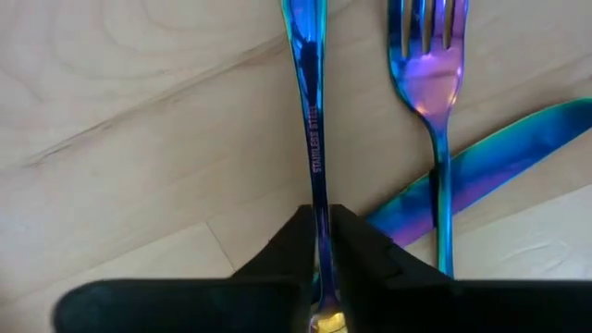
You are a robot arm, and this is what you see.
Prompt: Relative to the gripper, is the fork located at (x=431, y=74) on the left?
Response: No.

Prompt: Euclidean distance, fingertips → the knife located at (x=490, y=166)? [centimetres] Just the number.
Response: 6.4

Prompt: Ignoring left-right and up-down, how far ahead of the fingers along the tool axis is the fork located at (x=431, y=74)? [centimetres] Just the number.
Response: 0.8

